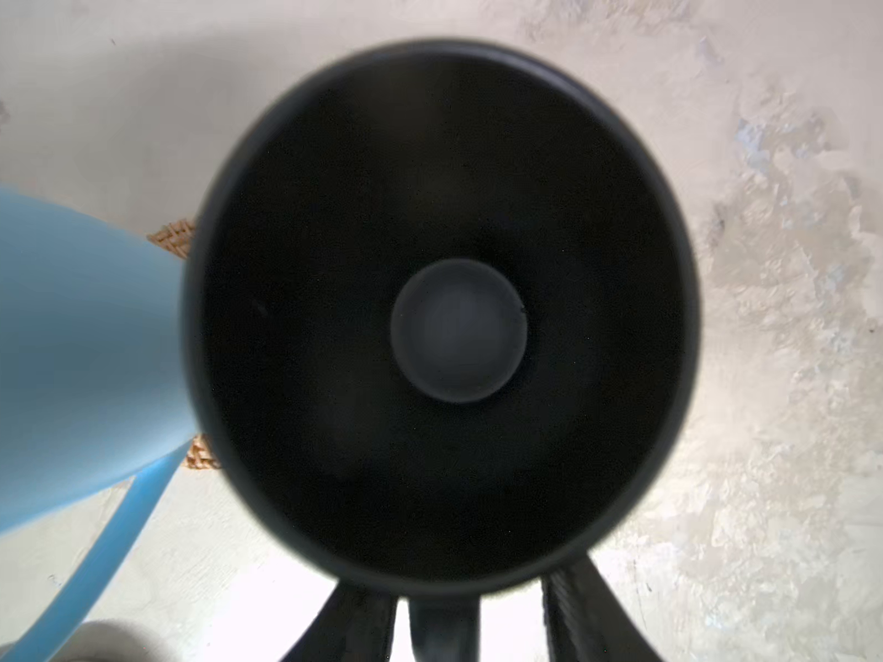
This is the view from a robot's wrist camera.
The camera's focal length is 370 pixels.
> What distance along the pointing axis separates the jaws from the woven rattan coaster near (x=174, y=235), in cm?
Around 10.8 centimeters to go.
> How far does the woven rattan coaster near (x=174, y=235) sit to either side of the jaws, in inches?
Looks like 5.2 inches left.
